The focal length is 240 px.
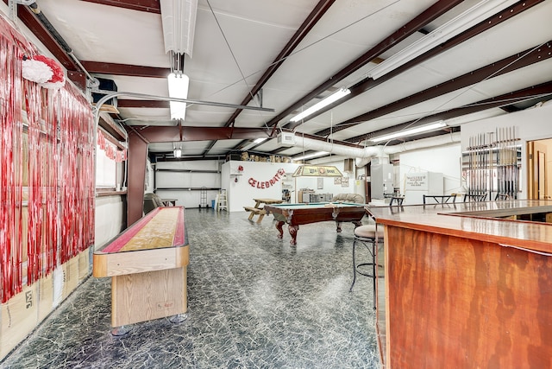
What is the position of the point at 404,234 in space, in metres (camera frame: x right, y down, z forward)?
(0.78, 0.30, 1.45)

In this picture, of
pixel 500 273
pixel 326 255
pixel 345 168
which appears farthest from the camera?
pixel 345 168

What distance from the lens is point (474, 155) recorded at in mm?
5773

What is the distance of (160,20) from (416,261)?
309 centimetres

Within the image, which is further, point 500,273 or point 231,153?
point 231,153

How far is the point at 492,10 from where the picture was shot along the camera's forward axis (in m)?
2.11

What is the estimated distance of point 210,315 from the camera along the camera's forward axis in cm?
229

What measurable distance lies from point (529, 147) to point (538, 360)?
19.7ft

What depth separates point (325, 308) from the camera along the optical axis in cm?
243

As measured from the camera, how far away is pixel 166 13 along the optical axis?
2.05 meters

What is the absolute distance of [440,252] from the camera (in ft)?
4.10

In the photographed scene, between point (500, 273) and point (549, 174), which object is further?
point (549, 174)

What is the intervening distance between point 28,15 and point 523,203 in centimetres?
584

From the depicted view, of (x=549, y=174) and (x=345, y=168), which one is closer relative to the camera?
(x=549, y=174)

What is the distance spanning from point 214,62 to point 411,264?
3463 millimetres

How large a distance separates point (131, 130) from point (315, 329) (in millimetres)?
6121

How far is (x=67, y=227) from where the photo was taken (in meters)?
2.49

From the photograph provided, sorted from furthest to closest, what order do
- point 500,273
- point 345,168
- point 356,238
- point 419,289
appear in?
point 345,168
point 356,238
point 419,289
point 500,273

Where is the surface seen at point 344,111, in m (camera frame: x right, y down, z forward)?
(1.72, -1.84, 6.00)

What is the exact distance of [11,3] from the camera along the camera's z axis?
184 cm

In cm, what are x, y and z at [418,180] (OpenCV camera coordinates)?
(468, -14, 783)

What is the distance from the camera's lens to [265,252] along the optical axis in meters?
4.43

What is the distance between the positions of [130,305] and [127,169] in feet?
15.9
